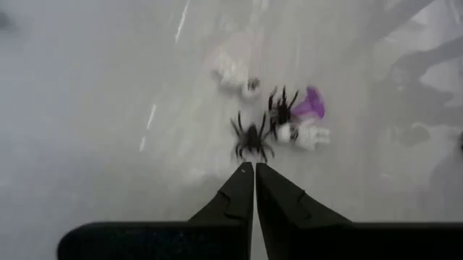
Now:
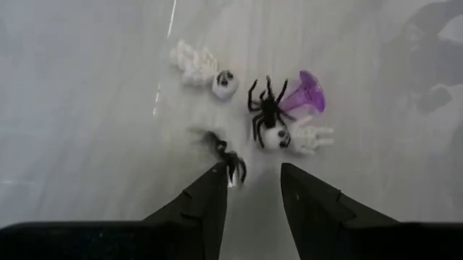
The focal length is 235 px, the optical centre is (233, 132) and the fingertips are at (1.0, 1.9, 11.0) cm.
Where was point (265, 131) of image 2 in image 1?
[278, 128]
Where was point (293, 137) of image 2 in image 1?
[299, 133]
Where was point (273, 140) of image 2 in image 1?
[285, 133]
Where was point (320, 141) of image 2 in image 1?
[319, 139]
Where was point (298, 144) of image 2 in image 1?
[302, 139]
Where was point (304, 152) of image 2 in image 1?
[306, 147]
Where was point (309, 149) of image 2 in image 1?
[310, 145]
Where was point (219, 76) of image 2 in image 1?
[249, 83]
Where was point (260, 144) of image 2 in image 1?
[274, 137]
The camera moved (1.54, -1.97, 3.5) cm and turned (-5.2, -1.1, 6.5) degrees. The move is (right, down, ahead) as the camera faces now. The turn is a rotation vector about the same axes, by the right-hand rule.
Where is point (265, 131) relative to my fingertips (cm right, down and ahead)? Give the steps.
Same point in image 1: (278, 128)
Lens distortion: small
With the camera's turn undone = (278, 128) rotated by (5.2, 1.1, -6.5) degrees = (281, 101)
Shift in y = 101 − 131 = -30 px
Pixels from centre = 101 − 132 = -31 px
Depth = (focal length × move down − pixels from centre × move ahead) / shift = (235 × (-1.97) − (-31) × 3.5) / (-30) = (-462.95 − (-108.5)) / (-30) = -354.45 / (-30) = 11.8 cm
Right of the camera = (x − centre x) × depth / focal length = (265 − 233) × 11.8 / 235 = 1.6 cm
Down from the camera = (y − centre y) × depth / focal length = (131 − 132) × 11.8 / 235 = -0.1 cm
From the fingertips = (right, down, depth) − fingertips = (1.6, -0.1, 11.8) − (1.0, 1.9, 11.0) = (0.6, -2.0, 0.8) cm
Between the fingers? maybe
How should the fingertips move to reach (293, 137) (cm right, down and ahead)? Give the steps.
Same point in image 1: (299, 133)
Lens distortion: small
With the camera's turn undone = (299, 133) rotated by (5.2, 1.1, -6.5) degrees = (303, 104)
Shift in y = 104 − 137 = -33 px
Pixels from centre = 104 − 132 = -28 px
Depth = (focal length × move down − pixels from centre × move ahead) / shift = (235 × (-1.97) − (-28) × 3.5) / (-33) = (-462.95 − (-98)) / (-33) = -364.95 / (-33) = 11.1 cm
Right of the camera = (x − centre x) × depth / focal length = (293 − 233) × 11.1 / 235 = 2.8 cm
Down from the camera = (y − centre y) × depth / focal length = (137 − 132) × 11.1 / 235 = 0.2 cm
From the fingertips = (right, down, depth) − fingertips = (2.8, 0.2, 11.1) − (1.0, 1.9, 11.0) = (1.8, -1.7, 0.1) cm
Between the fingers? maybe
